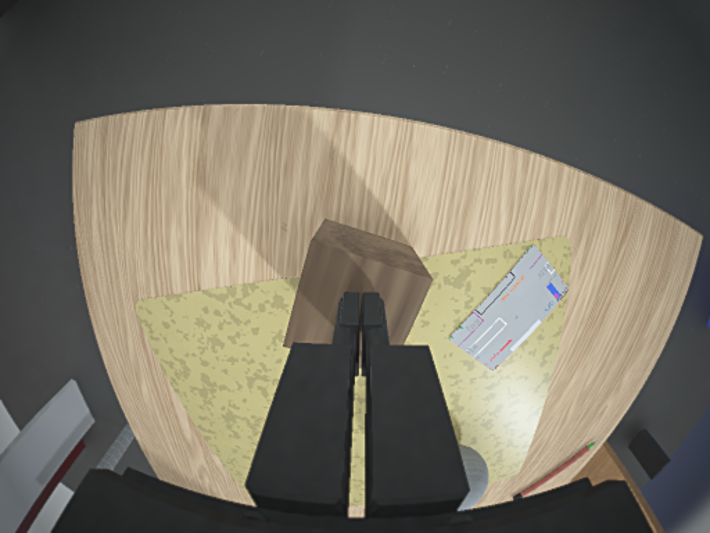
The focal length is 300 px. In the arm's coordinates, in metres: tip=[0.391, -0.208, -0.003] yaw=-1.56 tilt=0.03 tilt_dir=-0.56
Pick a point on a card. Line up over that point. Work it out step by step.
Card: pixel (511, 310)
Spot straight below the gripper: (361, 314)
Error right in the image ≈ 0.105 m
Error up in the image ≈ -0.027 m
Image right, in the arm's axes = (cos(yaw), sin(yaw)) = (cos(-1.56), sin(-1.56)) = (0.011, -1.000)
Image up, in the arm's axes = (-sin(yaw), cos(yaw)) = (1.000, 0.011)
Move = error right · image right + error up · image up = 0.105 · (0.011, -1.000) + (-0.027) · (1.000, 0.011) = (-0.026, -0.105) m
Target = tip + move = (0.391, -0.208) + (-0.026, -0.105) = (0.365, -0.313) m
Distance to move = √((-0.026)² + (-0.105)²) = 0.108 m
Lined up before the move (within 0.02 m)? 0.108 ≥ 0.02, so no
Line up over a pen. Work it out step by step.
Pen: pixel (553, 472)
Spot straight below the gripper: (361, 314)
Error right in the image ≈ 0.259 m
Error up in the image ≈ -0.278 m
Image right, in the arm's axes = (cos(yaw), sin(yaw)) = (cos(-1.56), sin(-1.56)) = (0.011, -1.000)
Image up, in the arm's axes = (-sin(yaw), cos(yaw)) = (1.000, 0.011)
Move = error right · image right + error up · image up = 0.259 · (0.011, -1.000) + (-0.278) · (1.000, 0.011) = (-0.275, -0.262) m
Target = tip + move = (0.391, -0.208) + (-0.275, -0.262) = (0.116, -0.470) m
Distance to move = √((-0.275)² + (-0.262)²) = 0.380 m
Lined up before the move (within 0.02 m)? 0.380 ≥ 0.02, so no
